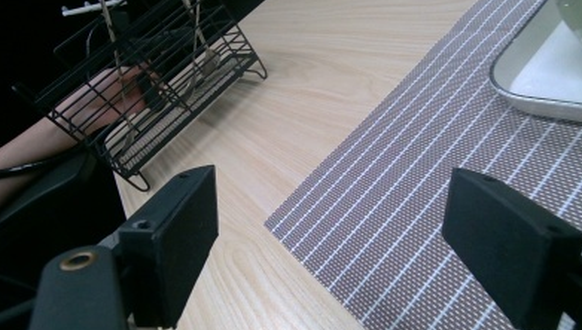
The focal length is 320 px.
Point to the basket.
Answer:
(154,72)

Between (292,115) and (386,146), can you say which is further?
(292,115)

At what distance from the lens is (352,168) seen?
8.81 inches

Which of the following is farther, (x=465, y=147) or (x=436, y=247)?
(x=465, y=147)

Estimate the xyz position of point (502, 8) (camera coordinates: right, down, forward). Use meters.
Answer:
(0.170, -0.126, 0.253)

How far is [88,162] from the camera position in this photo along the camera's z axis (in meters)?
0.452

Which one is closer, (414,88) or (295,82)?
(414,88)

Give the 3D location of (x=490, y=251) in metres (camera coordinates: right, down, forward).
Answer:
(0.049, 0.022, 0.079)

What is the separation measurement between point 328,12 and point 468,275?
0.399m

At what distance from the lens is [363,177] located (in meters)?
0.212

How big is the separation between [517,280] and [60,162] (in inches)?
21.70

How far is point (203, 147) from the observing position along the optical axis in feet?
1.199

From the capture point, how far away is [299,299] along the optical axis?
17.8 cm

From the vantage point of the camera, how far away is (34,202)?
16.43 inches

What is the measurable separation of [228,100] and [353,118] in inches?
8.37

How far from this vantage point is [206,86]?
0.415 meters

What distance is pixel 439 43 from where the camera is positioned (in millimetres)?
265

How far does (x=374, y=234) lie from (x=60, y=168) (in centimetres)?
46.0
